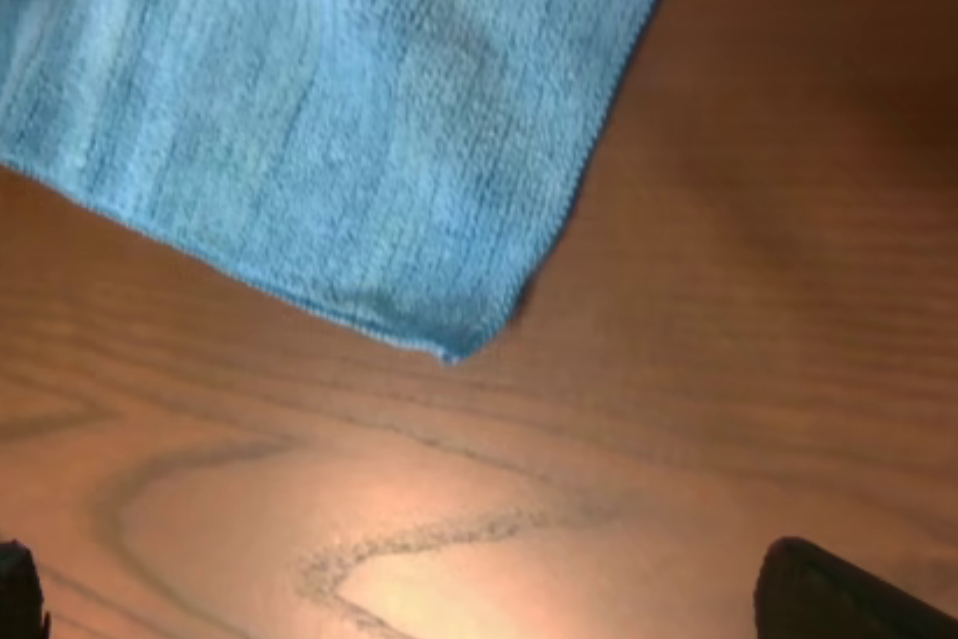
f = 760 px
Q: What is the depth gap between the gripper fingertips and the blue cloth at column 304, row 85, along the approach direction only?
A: Approximately 0.196 meters.
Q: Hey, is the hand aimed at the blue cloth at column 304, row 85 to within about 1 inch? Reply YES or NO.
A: NO
